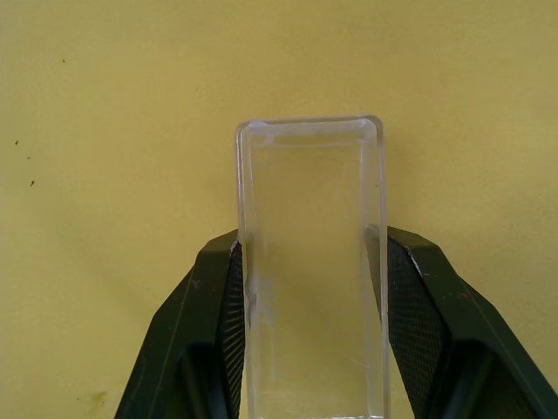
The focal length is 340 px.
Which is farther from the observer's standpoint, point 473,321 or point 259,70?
point 259,70

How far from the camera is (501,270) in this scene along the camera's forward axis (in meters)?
0.102

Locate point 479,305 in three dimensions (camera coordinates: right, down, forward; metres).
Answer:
(0.037, 0.018, 0.063)

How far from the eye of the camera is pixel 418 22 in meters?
0.100

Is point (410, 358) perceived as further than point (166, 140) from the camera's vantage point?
No

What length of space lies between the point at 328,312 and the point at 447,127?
6.4cm

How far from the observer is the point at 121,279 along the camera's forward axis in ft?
0.379

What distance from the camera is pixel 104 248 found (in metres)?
0.115

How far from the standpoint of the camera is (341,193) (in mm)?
98

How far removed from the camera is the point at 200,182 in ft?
0.361

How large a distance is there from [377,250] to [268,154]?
0.040 meters

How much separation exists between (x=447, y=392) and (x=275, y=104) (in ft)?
0.277

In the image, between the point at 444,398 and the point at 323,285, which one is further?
the point at 323,285

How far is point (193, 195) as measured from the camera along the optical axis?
0.363ft

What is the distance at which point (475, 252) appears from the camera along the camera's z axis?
102 mm

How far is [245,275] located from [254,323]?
15 millimetres

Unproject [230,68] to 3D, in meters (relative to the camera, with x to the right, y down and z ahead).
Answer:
(-0.015, -0.043, 0.107)

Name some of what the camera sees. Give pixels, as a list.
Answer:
- clear cover (312, 263)
